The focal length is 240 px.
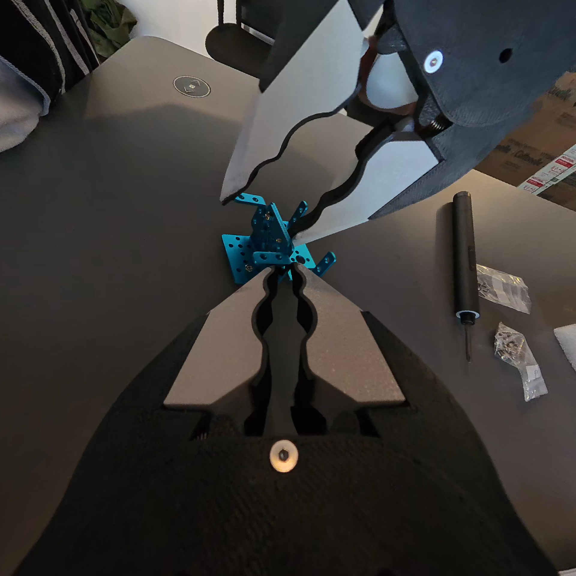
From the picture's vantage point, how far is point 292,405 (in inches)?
5.64

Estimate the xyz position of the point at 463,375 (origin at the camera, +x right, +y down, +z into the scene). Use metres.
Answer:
(0.133, 0.066, 0.183)

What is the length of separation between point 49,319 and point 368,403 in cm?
16.4

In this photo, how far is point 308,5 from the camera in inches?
3.29

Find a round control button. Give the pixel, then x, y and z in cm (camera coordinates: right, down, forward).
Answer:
[191, 86], at (-9.7, -20.3, 24.4)

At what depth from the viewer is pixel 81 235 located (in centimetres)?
15.3

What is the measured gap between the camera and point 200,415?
2.43 inches

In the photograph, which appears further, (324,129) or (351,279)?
(324,129)

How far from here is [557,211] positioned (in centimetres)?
33.1

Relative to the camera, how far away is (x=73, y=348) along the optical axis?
0.13m

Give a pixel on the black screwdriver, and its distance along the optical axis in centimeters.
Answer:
(464,255), 22.2 centimeters

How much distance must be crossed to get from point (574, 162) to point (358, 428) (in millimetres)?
3499

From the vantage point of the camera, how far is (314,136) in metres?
0.26

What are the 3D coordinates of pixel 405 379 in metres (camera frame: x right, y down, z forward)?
(0.034, 0.027, 0.070)

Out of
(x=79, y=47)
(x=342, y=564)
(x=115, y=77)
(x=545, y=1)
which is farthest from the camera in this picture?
(x=115, y=77)

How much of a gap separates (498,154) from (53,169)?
314.4 cm

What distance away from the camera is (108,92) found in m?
0.21

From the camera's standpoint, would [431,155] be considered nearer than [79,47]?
Yes

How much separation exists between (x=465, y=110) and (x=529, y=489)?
0.23 m
